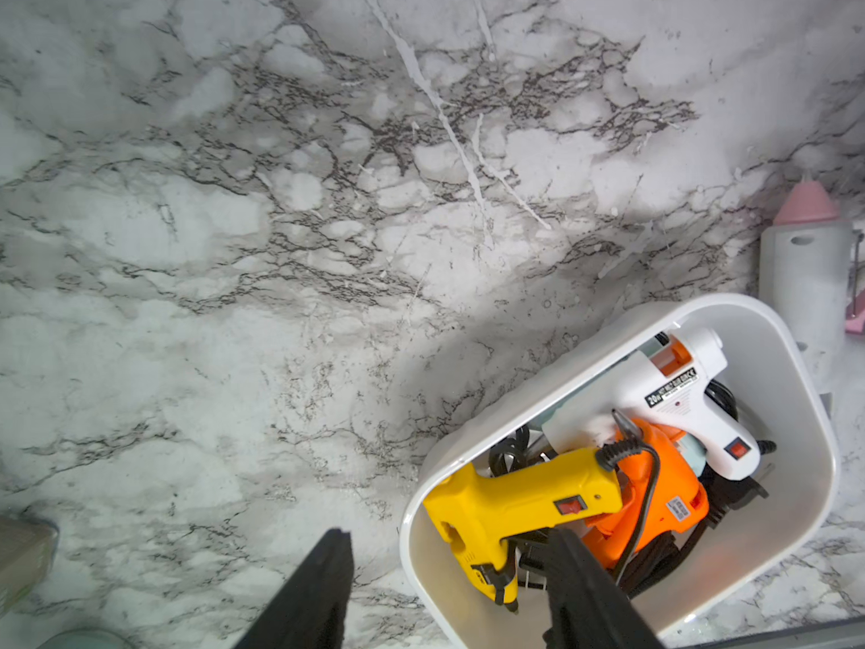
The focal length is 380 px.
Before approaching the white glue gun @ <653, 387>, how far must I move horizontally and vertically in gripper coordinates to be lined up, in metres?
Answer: Move the gripper 0.111 m right and 0.028 m down.
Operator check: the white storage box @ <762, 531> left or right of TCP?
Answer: For the white storage box @ <762, 531>, it's right.
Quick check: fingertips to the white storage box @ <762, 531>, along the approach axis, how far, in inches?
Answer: Close to 3.7 in.
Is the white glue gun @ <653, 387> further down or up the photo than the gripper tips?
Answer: In the photo, the white glue gun @ <653, 387> appears further up.
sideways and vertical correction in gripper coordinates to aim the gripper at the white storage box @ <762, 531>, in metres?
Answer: Shift 0.196 m right and 0.121 m down.
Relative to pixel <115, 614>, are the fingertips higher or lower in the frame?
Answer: The fingertips are higher in the frame.
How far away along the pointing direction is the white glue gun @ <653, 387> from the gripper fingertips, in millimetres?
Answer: Approximately 106 mm.
